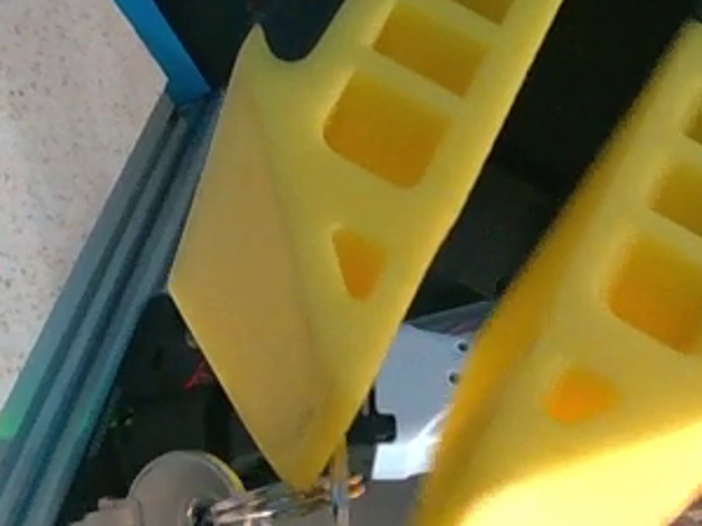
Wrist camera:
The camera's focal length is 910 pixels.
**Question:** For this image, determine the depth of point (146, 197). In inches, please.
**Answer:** 22.4 inches

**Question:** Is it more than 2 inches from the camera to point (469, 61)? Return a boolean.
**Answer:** True

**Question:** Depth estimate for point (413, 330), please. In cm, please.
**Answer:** 43.1 centimeters

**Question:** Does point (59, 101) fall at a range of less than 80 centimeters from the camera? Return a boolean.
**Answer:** True

